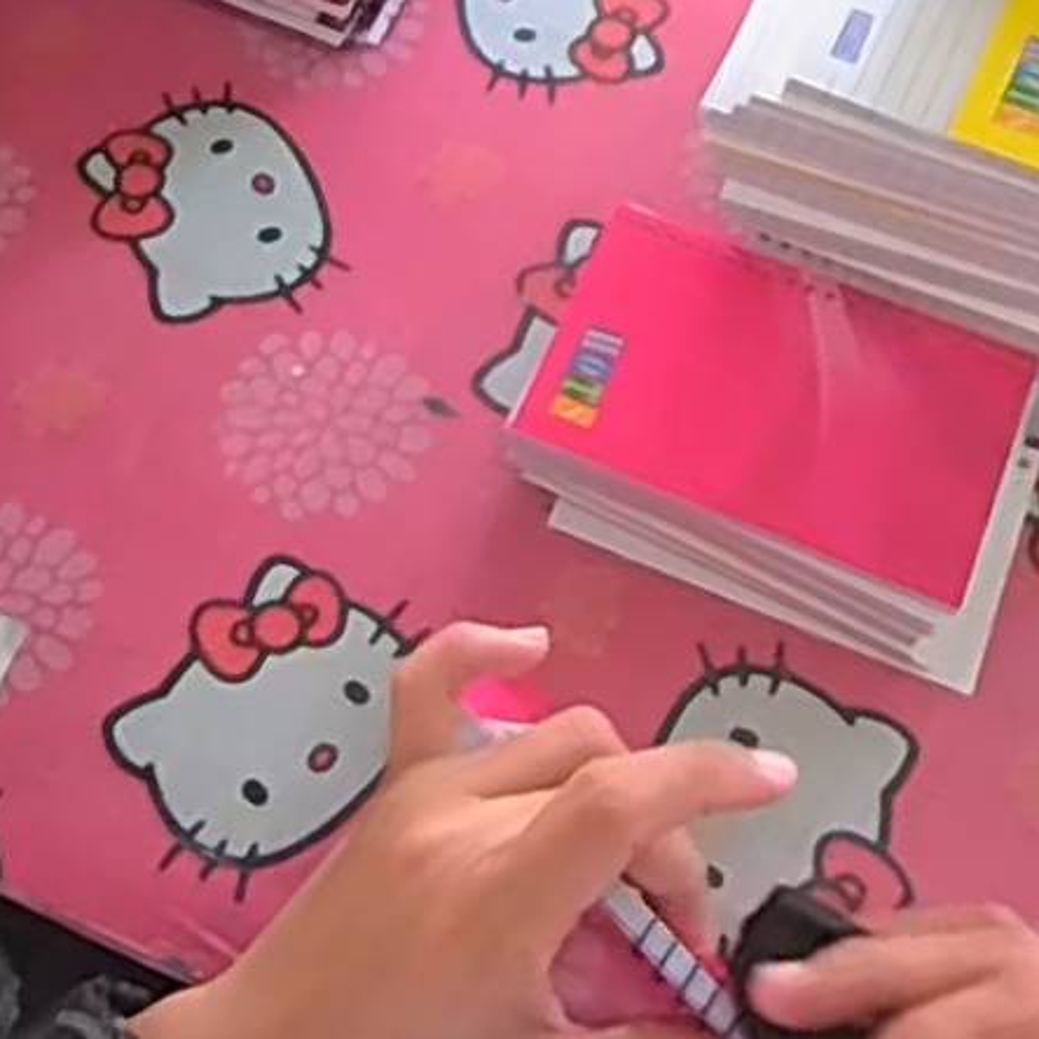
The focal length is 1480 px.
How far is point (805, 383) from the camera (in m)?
0.415
